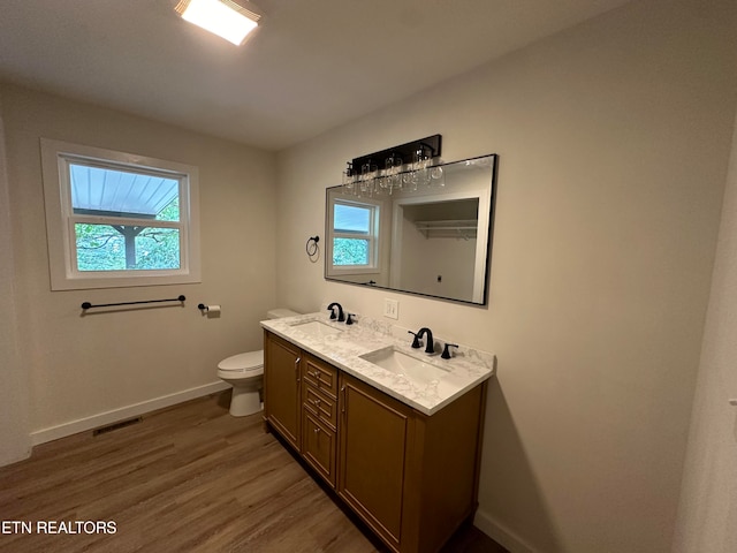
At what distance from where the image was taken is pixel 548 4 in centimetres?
113

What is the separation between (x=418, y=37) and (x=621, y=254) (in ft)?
4.19

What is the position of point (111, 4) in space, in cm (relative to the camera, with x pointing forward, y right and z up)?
(120, -106, 112)

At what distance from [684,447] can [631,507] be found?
0.33 meters

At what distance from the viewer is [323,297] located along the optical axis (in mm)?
2660

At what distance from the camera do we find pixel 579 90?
1.23 meters

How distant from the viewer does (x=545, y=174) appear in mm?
1337

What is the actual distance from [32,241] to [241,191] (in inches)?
59.5

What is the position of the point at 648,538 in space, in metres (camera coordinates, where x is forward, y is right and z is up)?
(1.12, 1.08, -1.00)

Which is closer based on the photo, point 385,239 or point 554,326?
point 554,326

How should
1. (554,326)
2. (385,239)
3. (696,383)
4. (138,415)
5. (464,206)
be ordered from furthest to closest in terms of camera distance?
(138,415) → (385,239) → (464,206) → (554,326) → (696,383)

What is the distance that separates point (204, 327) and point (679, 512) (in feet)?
10.7

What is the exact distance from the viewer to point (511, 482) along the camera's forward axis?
1.47m

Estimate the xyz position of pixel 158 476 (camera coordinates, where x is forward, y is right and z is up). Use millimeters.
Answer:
(1870, -1346, -1279)

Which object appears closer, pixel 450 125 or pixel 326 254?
pixel 450 125

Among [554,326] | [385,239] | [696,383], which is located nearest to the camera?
[696,383]

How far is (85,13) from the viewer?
125 cm

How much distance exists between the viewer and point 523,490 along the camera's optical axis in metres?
1.43

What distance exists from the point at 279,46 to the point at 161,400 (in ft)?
9.54

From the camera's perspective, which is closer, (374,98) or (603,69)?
(603,69)

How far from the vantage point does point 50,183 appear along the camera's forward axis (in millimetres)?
2027

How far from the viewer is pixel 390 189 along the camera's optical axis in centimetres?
202

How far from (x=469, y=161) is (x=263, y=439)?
2.43m
